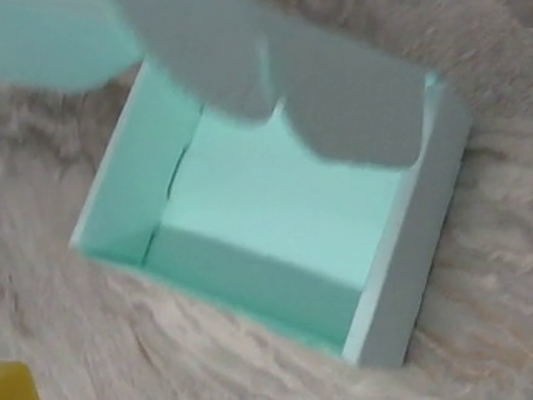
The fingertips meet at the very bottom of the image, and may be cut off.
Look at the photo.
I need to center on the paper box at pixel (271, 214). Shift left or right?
left

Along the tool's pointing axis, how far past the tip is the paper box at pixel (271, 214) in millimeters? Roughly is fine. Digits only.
181

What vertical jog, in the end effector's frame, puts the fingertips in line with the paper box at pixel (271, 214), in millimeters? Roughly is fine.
83 down

